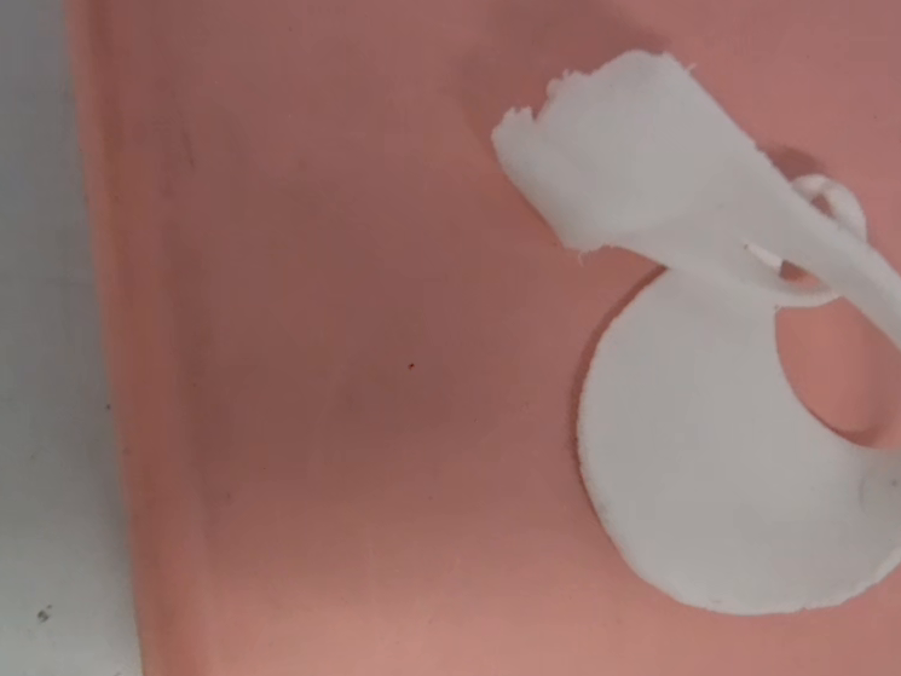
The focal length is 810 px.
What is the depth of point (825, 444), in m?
0.16
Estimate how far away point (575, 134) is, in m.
0.14
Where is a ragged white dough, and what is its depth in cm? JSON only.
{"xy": [709, 454], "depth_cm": 15.7}
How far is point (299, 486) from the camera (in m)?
0.14
